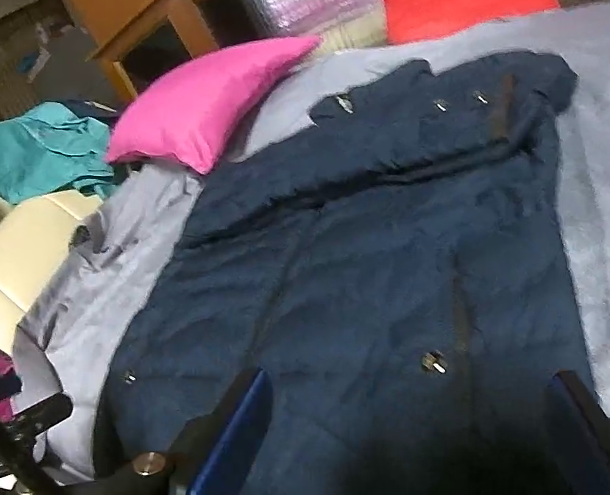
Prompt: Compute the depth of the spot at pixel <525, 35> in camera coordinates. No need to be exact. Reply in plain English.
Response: The photo places the spot at pixel <525, 35> at a depth of 24 inches.

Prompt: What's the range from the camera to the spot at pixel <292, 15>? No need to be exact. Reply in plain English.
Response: The distance from the camera to the spot at pixel <292, 15> is 48 inches.

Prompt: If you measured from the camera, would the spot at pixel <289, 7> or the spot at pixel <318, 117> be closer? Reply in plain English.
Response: Of the spot at pixel <318, 117> and the spot at pixel <289, 7>, the one nearer the lens is the spot at pixel <318, 117>.

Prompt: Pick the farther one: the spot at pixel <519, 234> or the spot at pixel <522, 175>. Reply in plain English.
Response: Of the spot at pixel <519, 234> and the spot at pixel <522, 175>, the one with the larger depth is the spot at pixel <522, 175>.

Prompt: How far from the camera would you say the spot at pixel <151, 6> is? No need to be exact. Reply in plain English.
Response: The distance from the camera to the spot at pixel <151, 6> is 43 inches.

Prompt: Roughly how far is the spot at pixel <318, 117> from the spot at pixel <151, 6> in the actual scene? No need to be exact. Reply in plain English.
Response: The vector from the spot at pixel <318, 117> to the spot at pixel <151, 6> has a length of 32 inches.

